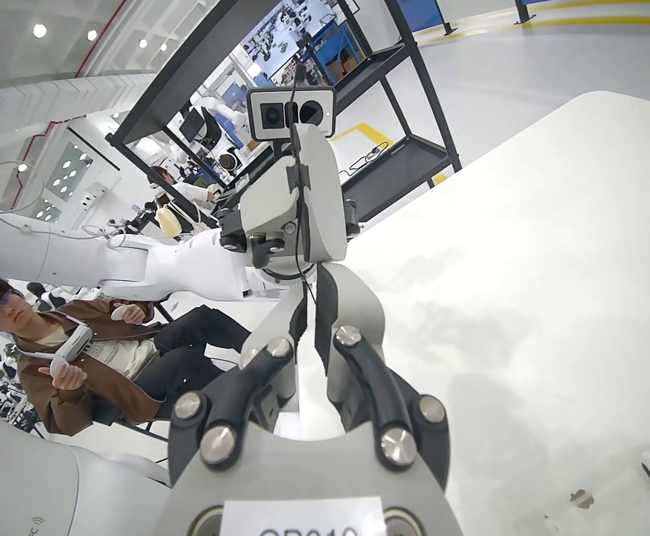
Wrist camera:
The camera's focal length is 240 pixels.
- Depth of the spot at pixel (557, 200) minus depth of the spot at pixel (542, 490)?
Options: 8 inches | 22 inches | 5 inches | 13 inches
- 5 inches
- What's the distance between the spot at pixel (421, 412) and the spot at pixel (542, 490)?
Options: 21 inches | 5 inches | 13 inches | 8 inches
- 8 inches
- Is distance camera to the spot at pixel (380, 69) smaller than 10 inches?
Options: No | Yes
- No
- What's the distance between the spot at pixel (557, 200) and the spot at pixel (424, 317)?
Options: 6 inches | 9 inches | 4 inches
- 9 inches
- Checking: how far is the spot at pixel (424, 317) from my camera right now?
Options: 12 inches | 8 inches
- 12 inches
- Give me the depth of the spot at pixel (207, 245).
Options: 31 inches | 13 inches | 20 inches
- 13 inches
